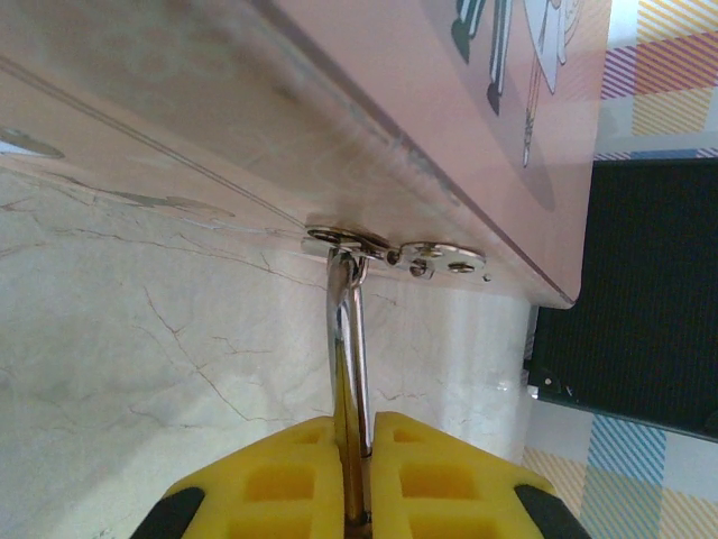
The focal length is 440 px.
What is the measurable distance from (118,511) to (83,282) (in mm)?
60

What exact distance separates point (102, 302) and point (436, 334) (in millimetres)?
217

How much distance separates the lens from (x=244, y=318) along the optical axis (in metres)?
0.142

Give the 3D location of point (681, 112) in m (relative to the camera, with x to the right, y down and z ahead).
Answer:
(0.464, -0.223, 0.614)

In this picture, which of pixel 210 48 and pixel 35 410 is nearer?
pixel 210 48

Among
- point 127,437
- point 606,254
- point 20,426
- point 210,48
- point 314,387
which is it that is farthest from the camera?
point 606,254

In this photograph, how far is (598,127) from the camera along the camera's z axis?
0.683 meters

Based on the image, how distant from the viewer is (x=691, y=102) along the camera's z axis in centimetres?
59.7

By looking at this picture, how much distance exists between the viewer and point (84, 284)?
100mm

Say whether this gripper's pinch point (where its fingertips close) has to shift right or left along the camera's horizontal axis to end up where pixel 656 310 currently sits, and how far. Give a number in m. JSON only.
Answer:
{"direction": "right", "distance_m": 0.325}

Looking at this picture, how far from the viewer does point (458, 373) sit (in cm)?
33.1

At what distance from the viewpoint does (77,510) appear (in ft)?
0.339

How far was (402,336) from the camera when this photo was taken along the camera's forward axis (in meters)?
0.243

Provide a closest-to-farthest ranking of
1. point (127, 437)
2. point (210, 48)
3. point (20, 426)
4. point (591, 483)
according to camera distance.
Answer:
point (210, 48), point (20, 426), point (127, 437), point (591, 483)

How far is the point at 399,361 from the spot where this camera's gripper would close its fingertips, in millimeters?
153

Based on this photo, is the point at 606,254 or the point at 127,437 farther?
the point at 606,254

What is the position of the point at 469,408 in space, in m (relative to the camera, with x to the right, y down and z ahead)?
(0.096, 0.113, 0.362)

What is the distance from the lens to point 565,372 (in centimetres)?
50.2

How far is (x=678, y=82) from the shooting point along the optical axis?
57.2cm

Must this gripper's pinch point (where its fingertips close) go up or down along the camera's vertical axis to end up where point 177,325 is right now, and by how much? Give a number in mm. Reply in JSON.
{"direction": "up", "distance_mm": 20}

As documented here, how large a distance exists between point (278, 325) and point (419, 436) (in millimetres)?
88

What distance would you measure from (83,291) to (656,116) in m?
0.767

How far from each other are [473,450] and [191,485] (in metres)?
0.044

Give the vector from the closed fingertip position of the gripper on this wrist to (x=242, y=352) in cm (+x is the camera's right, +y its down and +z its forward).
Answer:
(-3.7, -0.9, 5.1)

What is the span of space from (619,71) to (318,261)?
610 millimetres

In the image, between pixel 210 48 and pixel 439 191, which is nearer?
pixel 210 48

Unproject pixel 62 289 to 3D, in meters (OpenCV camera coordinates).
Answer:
(-0.064, 0.004, 0.096)
